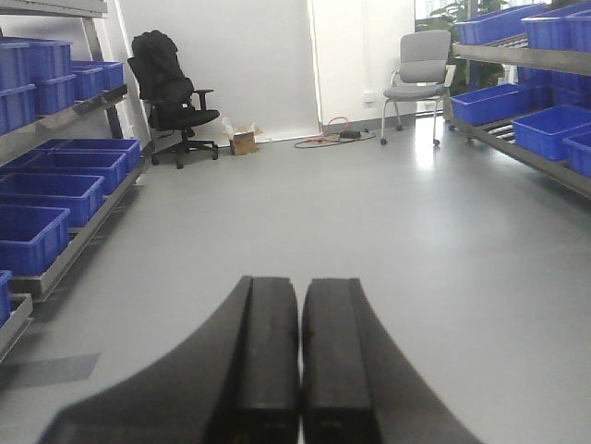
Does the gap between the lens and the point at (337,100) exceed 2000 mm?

yes

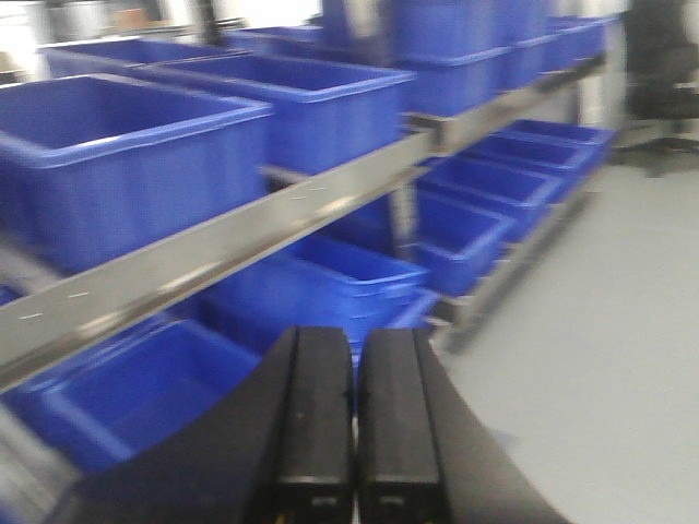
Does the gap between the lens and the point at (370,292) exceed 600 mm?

yes

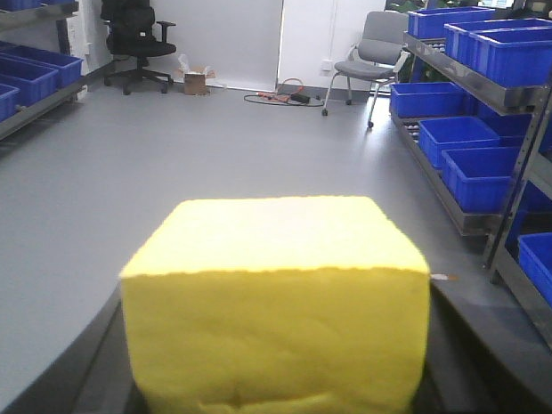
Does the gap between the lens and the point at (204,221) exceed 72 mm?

yes

